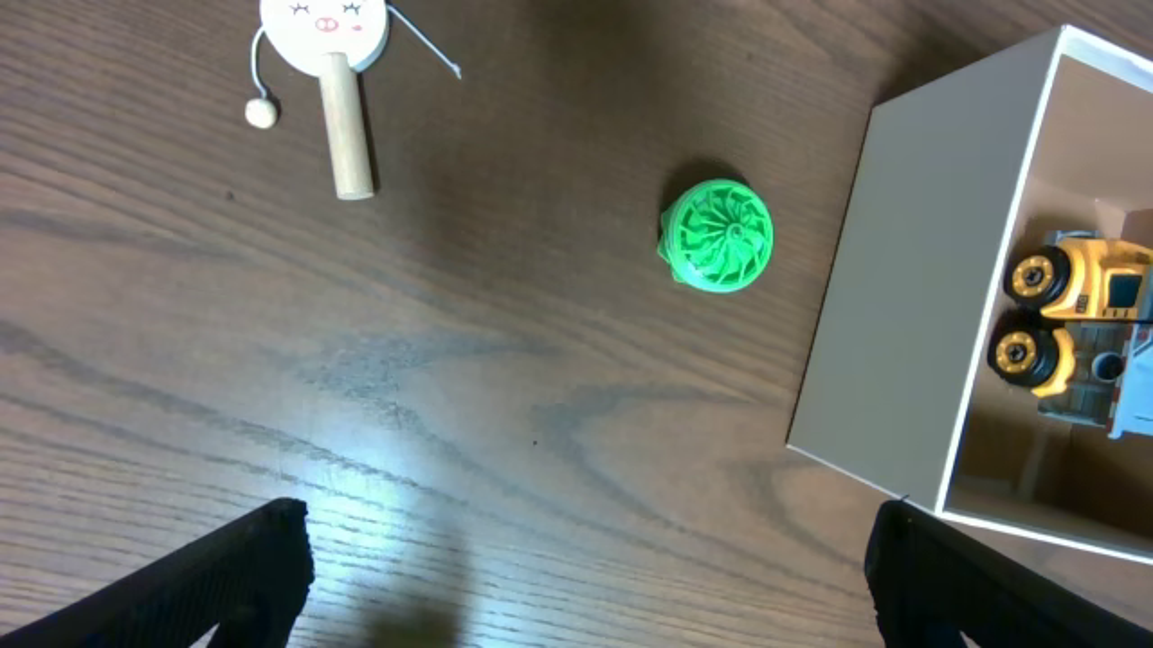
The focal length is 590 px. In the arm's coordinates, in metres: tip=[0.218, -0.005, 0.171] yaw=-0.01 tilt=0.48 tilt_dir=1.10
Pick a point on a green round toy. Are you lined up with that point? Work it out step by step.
Green round toy: pixel (714, 249)
Where the gripper would land: (490, 385)
Error right in the picture ≈ 0.097 m
Error up in the picture ≈ 0.064 m
Picture right, in the arm's axes = (cos(yaw), sin(yaw)) = (cos(-0.01), sin(-0.01)) = (1.000, -0.010)
Picture up, in the arm's axes = (-sin(yaw), cos(yaw)) = (0.010, 1.000)
Move = error right × picture right + error up × picture up = 0.097 × (1.000, -0.010) + 0.064 × (0.010, 1.000) = (0.098, 0.063) m
Target = tip + move = (0.218, -0.005) + (0.098, 0.063) = (0.316, 0.058) m
Distance to move = √(0.098² + 0.063²) = 0.117 m
Lined up (within 0.02 m)? 0.117 ≥ 0.02, so no
